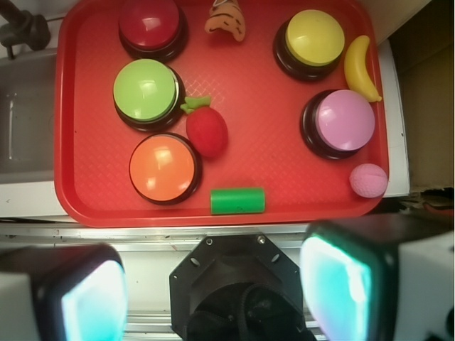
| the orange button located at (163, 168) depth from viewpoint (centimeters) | 26 |
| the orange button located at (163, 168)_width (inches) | 3 |
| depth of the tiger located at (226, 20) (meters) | 0.26 |
